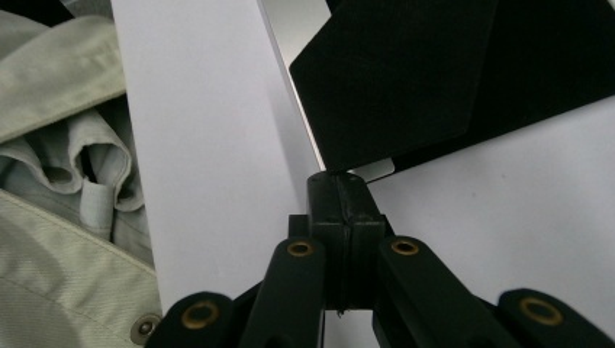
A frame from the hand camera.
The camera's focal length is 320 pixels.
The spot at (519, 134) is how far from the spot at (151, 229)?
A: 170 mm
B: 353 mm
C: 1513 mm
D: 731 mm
A

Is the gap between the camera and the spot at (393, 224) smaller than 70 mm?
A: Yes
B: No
B

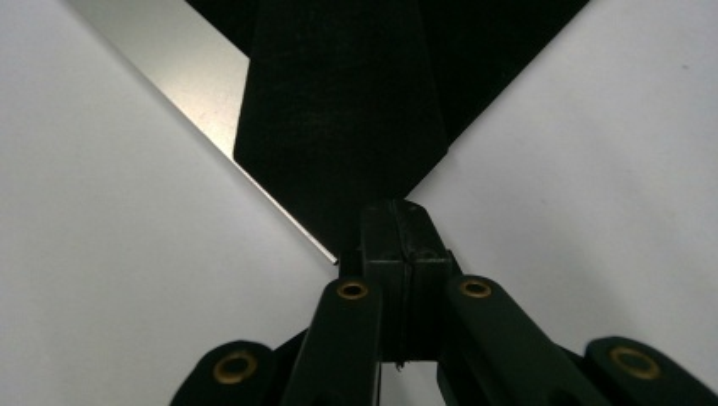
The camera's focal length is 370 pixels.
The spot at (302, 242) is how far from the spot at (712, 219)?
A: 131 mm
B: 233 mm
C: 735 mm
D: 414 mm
A

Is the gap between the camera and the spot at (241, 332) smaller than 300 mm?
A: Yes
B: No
A

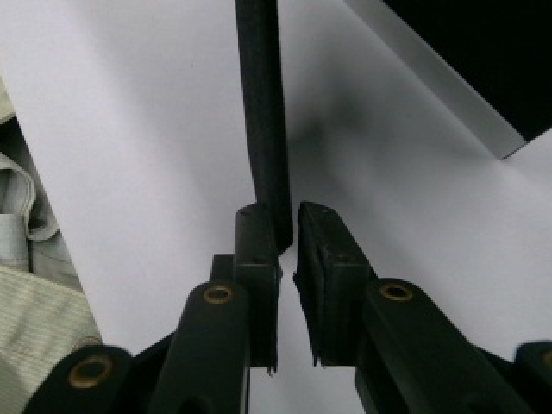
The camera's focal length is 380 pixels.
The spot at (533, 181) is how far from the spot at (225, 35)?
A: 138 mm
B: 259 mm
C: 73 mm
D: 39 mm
A

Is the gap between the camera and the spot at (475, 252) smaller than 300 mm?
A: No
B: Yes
B

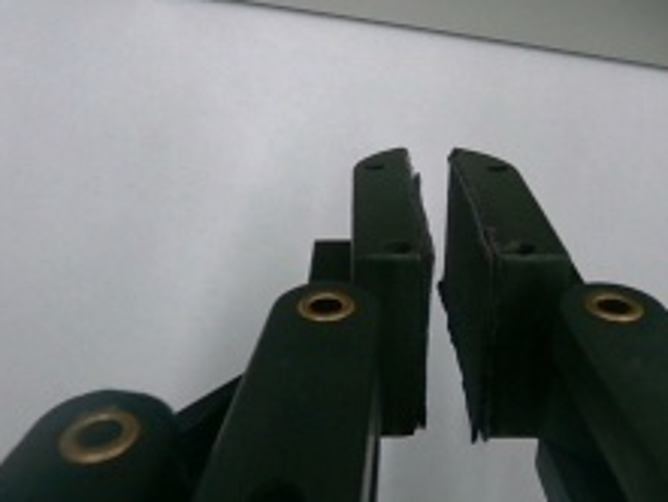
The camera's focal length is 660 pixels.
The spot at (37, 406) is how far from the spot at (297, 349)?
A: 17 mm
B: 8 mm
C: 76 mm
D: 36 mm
C

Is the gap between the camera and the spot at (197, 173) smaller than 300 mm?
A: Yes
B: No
A

